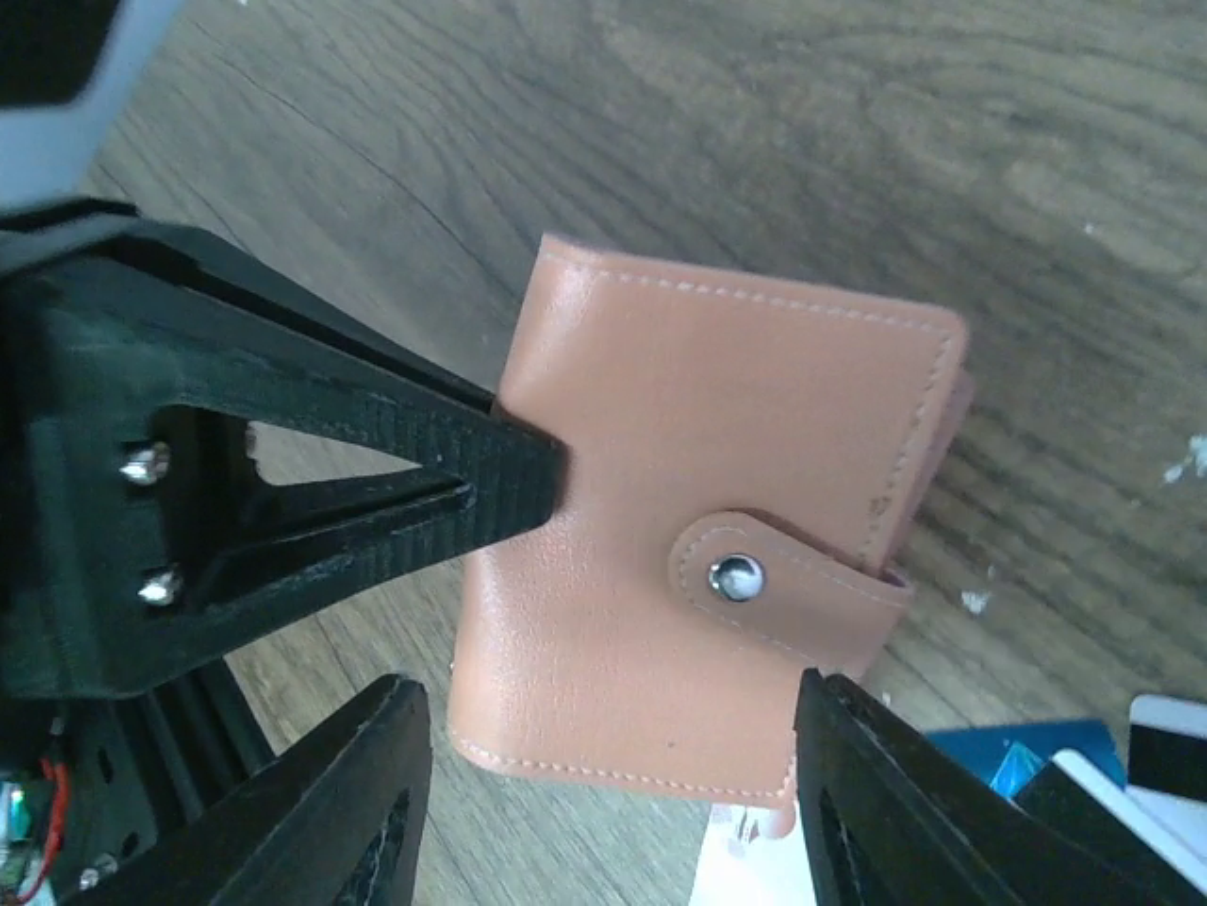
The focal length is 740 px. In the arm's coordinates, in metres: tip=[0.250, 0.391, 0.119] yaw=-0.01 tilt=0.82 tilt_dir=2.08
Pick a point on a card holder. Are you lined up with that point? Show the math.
Card holder: pixel (757, 425)
Spot straight below the gripper: (736, 695)
Error right in the picture ≈ 0.014 m
Error up in the picture ≈ 0.045 m
Picture right, in the arm's axes = (cos(yaw), sin(yaw)) = (cos(-0.01), sin(-0.01)) = (1.000, -0.010)
Picture up, in the arm's axes = (-sin(yaw), cos(yaw)) = (0.010, 1.000)
Move = error right × picture right + error up × picture up = 0.014 × (1.000, -0.010) + 0.045 × (0.010, 1.000) = (0.014, 0.045) m
Target = tip + move = (0.250, 0.391) + (0.014, 0.045) = (0.264, 0.436) m
Distance to move = √(0.014² + 0.045²) = 0.047 m
Lined up (within 0.02 m)? 0.047 ≥ 0.02, so no
